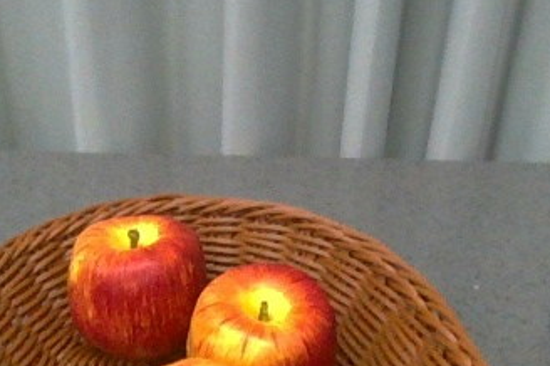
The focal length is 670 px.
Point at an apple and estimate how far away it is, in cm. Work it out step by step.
Position in the image: (136, 271)
Edges: (136, 215), (136, 360)
Size in the image = 360 − 215 = 145 px
Real size ≈ 7.2 cm
Depth = focal length × real size ÷ size in the image = 670 × 7.2 ÷ 145 = 33.3 cm
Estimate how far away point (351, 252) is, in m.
0.350
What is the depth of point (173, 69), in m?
0.614
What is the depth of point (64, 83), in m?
0.607
